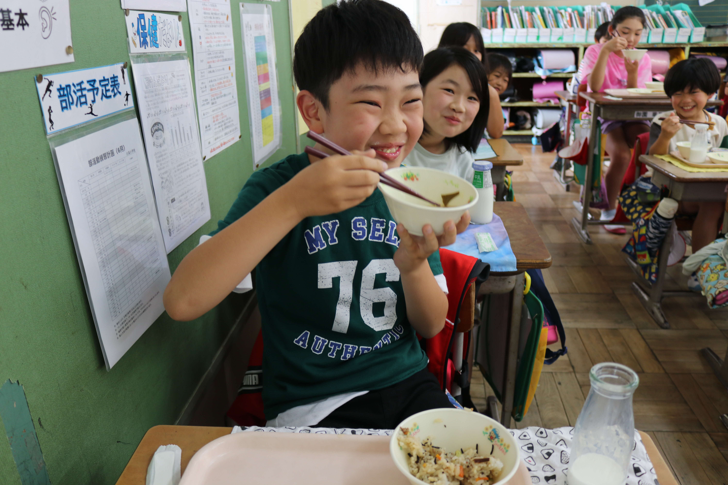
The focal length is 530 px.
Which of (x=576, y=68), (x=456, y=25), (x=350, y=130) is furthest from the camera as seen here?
(x=576, y=68)

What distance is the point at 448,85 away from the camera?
1963 millimetres

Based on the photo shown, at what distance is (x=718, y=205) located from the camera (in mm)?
2801

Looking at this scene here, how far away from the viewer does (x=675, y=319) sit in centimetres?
267

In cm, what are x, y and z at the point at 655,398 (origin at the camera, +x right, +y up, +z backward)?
(115, -62, -208)

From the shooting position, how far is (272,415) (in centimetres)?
105

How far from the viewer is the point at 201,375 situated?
1.28m

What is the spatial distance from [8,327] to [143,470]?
0.25 meters

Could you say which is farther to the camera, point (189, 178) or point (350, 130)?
point (189, 178)

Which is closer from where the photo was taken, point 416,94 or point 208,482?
point 208,482

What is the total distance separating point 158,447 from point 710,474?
5.81 ft

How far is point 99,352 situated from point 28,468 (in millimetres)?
190

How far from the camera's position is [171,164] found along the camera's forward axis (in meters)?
1.06

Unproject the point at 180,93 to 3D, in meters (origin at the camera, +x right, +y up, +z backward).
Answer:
(-0.38, 0.31, -1.10)

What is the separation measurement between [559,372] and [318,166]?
1.93 meters

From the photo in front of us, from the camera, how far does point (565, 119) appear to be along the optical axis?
507 cm

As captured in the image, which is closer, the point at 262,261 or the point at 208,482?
the point at 208,482

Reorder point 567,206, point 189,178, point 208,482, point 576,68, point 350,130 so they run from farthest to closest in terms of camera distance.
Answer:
point 576,68
point 567,206
point 189,178
point 350,130
point 208,482

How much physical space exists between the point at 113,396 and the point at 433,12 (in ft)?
19.8

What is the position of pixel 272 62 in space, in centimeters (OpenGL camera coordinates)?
(-33, 66, -192)

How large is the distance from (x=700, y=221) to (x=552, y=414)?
155cm

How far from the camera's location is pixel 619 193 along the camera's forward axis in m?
3.90

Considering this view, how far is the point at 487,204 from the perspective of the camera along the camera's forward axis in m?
1.68
